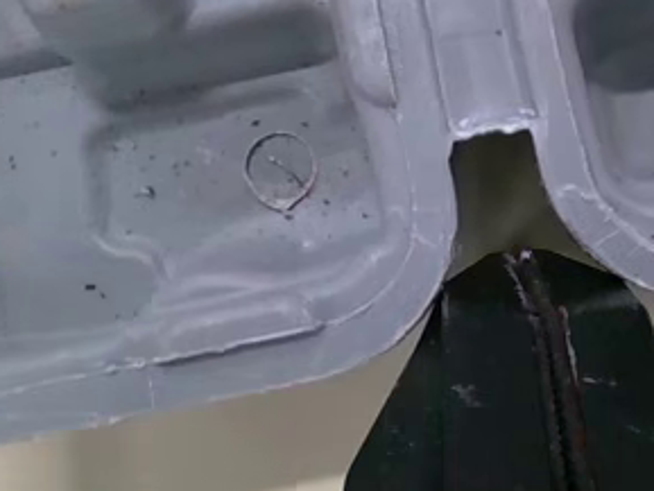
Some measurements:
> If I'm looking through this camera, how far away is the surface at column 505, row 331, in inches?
3 in
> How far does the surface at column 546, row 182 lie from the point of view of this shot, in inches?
3 in
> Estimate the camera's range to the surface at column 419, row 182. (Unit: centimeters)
8 cm
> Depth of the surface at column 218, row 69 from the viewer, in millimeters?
98 mm
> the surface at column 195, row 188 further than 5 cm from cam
Yes
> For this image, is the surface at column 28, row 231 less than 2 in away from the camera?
No
